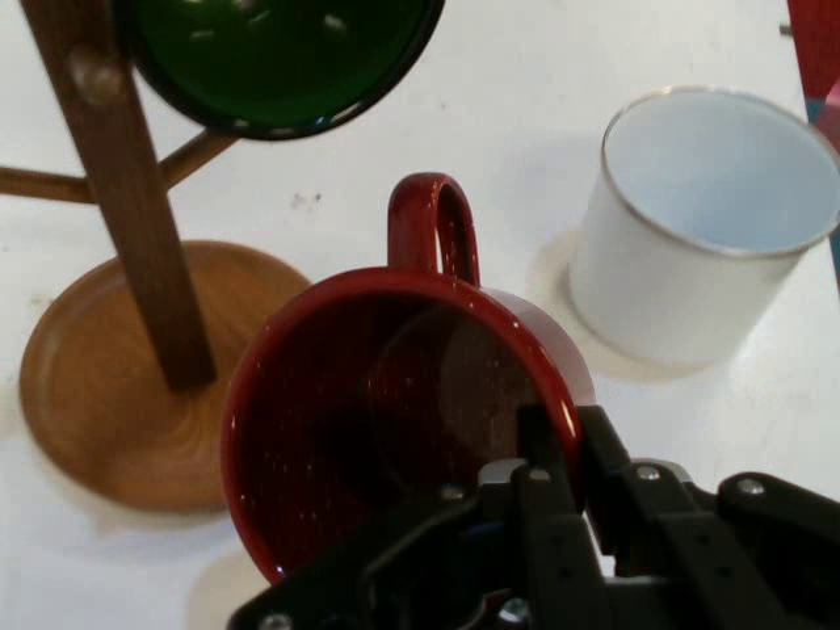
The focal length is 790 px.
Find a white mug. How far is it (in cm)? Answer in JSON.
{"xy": [709, 222], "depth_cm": 35.4}
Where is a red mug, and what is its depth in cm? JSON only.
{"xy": [394, 393], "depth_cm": 24.6}
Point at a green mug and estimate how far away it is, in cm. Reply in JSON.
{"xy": [274, 51], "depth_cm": 22.7}
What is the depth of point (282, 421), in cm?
21.4
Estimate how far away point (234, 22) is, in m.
0.222
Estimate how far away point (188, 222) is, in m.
0.450
